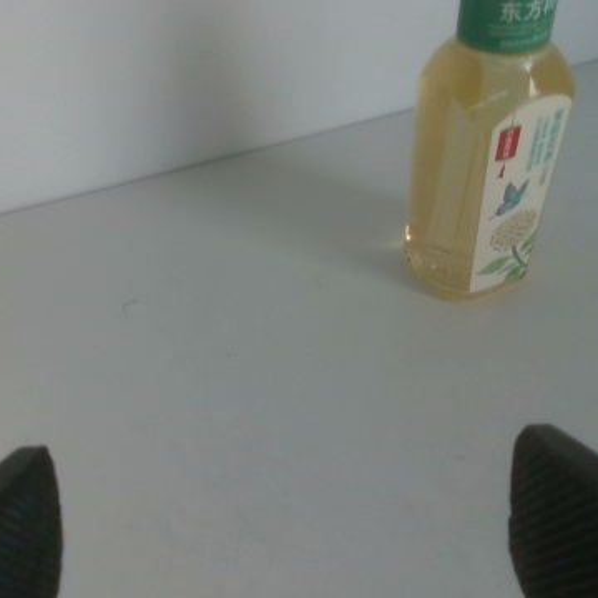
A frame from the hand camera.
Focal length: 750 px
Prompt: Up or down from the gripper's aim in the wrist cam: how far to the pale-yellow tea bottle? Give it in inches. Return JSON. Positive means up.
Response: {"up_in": 1.5}

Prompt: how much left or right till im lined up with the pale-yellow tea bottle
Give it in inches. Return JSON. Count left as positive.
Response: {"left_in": -3.9}

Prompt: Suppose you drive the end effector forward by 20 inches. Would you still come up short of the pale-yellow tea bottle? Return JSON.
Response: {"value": false}

